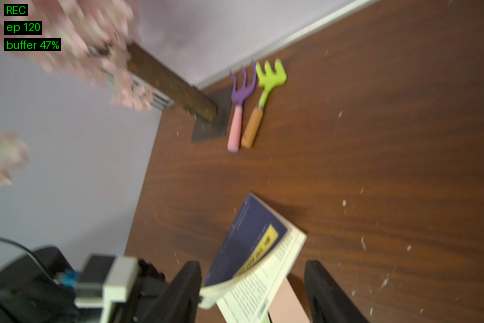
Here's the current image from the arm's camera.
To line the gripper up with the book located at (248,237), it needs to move 9 mm to the right.
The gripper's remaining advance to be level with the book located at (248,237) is 174 mm.
